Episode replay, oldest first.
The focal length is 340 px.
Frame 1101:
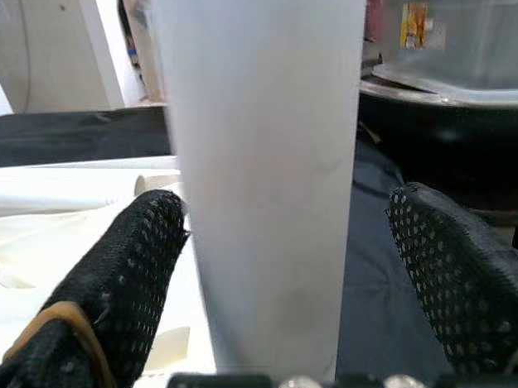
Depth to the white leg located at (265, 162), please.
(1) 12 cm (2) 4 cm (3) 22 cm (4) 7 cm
(4)
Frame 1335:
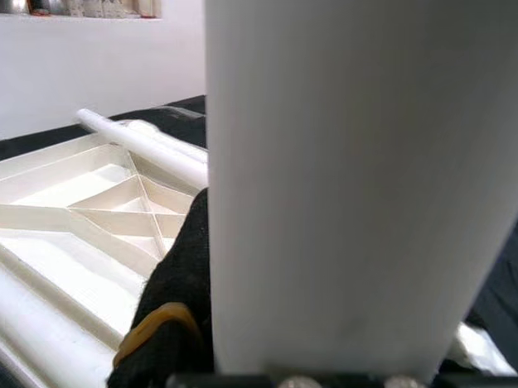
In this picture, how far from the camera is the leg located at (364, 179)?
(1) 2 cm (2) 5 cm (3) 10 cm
(2)
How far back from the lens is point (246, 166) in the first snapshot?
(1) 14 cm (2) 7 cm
(2)
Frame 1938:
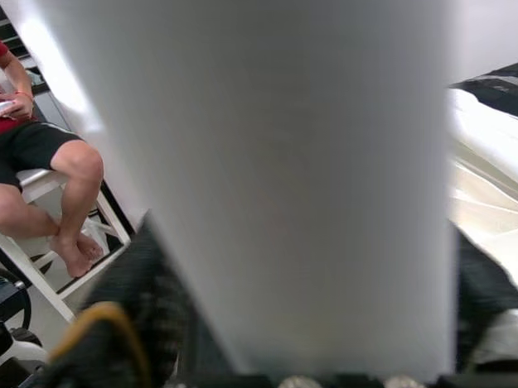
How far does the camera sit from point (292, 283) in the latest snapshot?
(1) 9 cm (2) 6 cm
(2)
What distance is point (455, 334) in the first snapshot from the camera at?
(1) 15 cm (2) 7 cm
(2)
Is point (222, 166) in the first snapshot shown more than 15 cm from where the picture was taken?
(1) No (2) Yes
(1)
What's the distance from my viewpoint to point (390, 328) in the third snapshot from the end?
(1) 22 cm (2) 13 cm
(1)
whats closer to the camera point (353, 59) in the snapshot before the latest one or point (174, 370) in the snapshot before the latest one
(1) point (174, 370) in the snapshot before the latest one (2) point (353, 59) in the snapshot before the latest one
(2)
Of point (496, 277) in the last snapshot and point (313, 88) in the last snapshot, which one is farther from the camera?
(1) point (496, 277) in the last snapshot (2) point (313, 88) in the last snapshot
(1)
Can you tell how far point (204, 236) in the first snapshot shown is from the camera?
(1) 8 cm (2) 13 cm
(1)
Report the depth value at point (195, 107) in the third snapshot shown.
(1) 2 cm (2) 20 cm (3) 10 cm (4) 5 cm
(4)
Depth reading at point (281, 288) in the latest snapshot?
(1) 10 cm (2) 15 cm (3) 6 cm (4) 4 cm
(3)
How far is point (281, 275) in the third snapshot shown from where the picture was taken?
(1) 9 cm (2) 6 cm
(2)
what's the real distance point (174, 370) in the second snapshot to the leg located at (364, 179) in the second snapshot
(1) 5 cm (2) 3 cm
(1)
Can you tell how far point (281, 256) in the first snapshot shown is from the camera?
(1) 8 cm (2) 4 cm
(1)
